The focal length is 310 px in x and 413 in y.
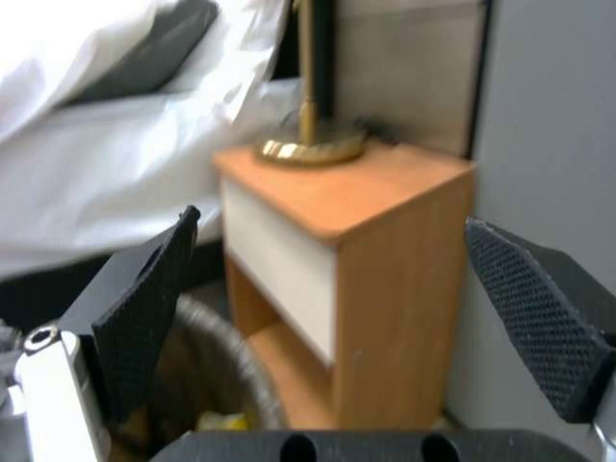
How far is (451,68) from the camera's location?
1.758 ft

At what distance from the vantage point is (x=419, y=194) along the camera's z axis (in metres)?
0.441

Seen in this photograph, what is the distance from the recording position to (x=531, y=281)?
87mm

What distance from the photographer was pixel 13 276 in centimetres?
52.8

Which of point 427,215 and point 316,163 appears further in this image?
point 316,163

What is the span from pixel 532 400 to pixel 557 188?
0.917 ft

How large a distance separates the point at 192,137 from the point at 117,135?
132 mm

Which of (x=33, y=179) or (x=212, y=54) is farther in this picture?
(x=212, y=54)

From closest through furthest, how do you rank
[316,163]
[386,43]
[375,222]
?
[375,222], [316,163], [386,43]

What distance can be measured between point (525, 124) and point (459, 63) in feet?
0.433

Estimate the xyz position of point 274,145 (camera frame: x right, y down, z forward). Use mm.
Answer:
(-64, -115, 564)

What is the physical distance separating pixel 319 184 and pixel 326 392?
0.369 meters

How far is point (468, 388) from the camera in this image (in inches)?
24.92

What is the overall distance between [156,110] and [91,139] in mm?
117

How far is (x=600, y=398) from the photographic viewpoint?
0.236 feet

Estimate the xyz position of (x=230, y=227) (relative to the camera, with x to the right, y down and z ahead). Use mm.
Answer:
(-168, -5, 658)

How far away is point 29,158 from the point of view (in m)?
0.499

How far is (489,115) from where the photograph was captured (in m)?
0.502

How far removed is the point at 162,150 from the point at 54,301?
0.293 metres

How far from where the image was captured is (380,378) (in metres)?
0.489

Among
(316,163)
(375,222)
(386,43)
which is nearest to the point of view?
(375,222)

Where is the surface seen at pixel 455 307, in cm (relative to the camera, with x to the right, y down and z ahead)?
(28.7, 11.3, 61.1)

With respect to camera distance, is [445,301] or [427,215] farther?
[445,301]
